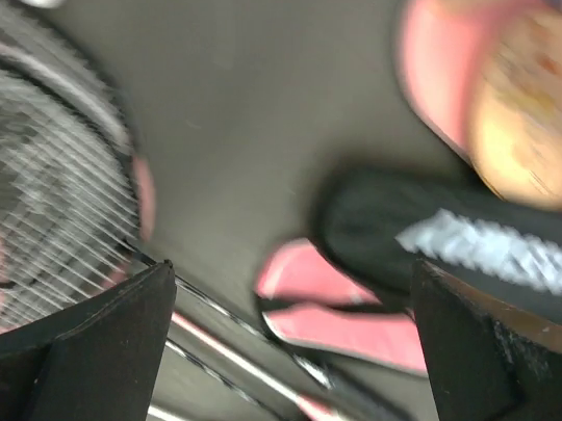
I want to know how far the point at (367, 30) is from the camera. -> The camera is 39.1 cm from the point at (367, 30).
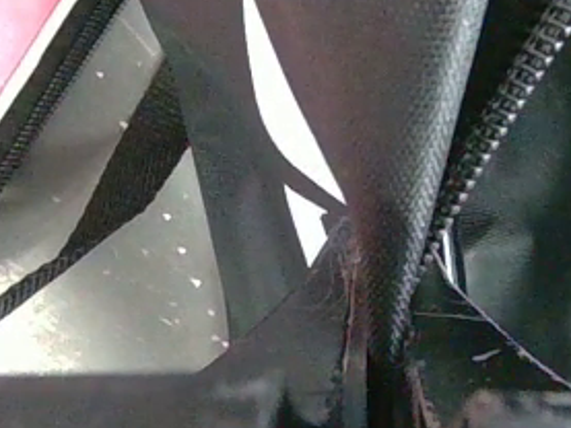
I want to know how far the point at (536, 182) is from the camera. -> The camera is 19.8 cm from the point at (536, 182).
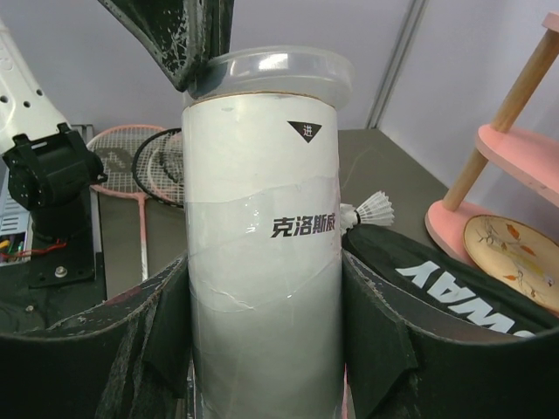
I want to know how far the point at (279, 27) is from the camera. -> The camera is 70.0 cm from the point at (279, 27).
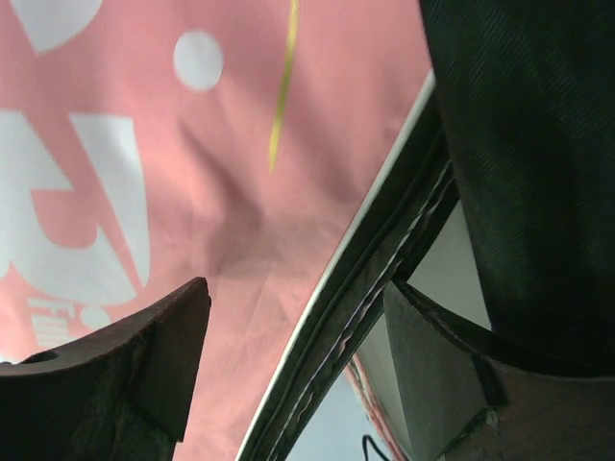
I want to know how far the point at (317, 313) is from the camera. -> The camera is 15.0 cm from the point at (317, 313).
